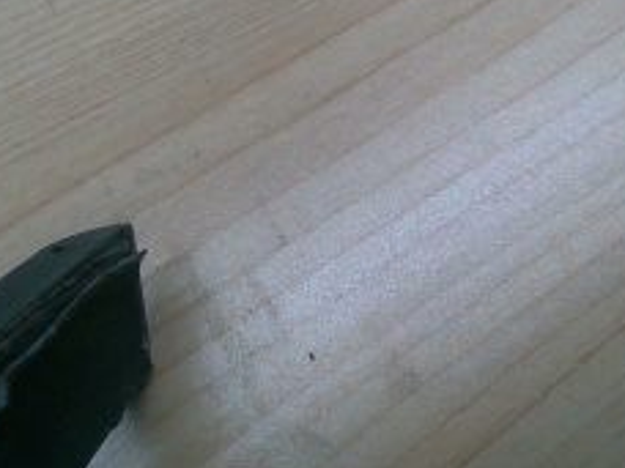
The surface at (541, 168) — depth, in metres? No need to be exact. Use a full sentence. Seen from the camera, the surface at (541, 168) lies at a depth of 0.10 metres.
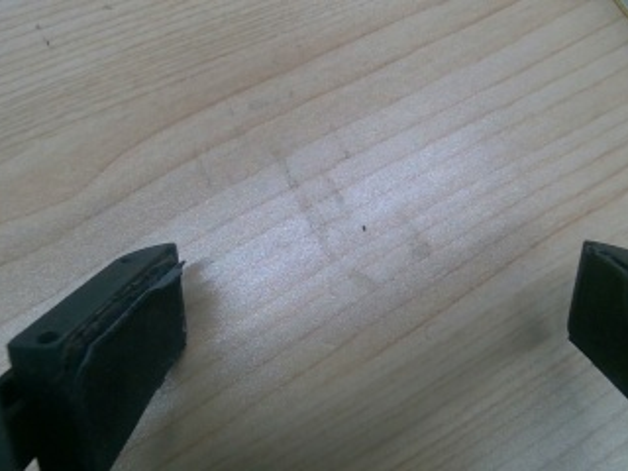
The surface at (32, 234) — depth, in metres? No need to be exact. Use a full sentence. Seen from the camera, the surface at (32, 234) lies at a depth of 0.11 metres.
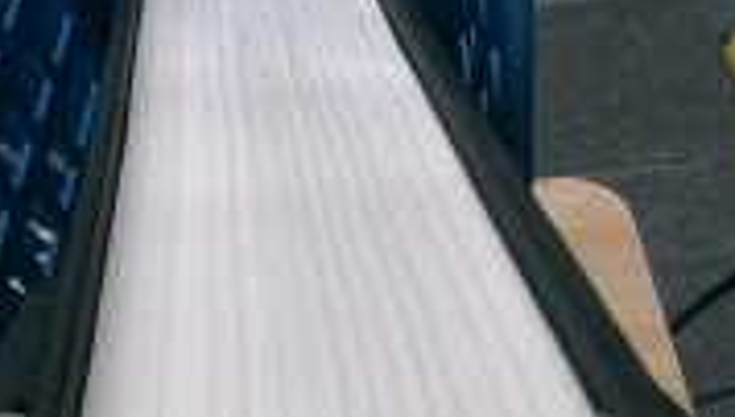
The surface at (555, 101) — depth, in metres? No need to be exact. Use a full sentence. Seen from the camera, the surface at (555, 101) lies at a depth of 1.34 metres.
